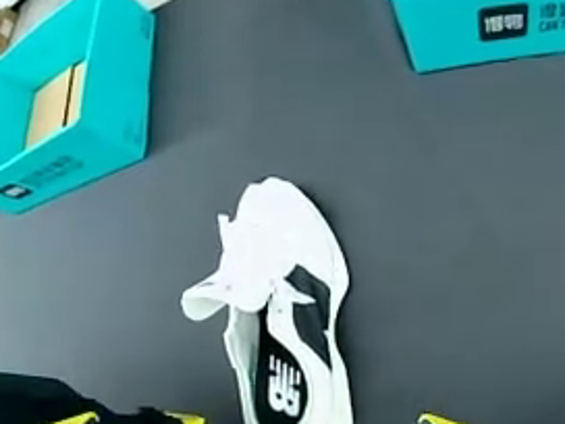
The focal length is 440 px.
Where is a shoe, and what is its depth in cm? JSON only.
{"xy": [279, 312], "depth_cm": 39.2}
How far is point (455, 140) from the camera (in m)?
0.425
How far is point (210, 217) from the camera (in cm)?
55.4
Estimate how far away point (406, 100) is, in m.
0.457
